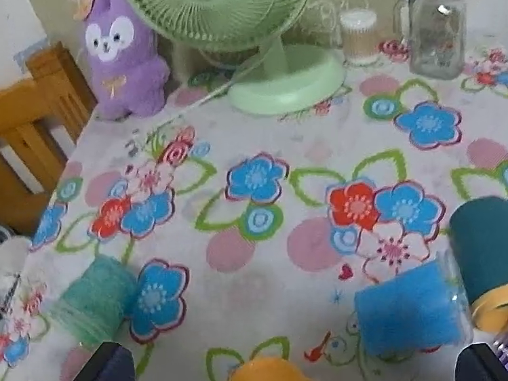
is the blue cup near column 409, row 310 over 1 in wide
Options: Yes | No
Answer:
Yes
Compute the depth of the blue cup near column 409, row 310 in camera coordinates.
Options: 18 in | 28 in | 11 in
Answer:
11 in
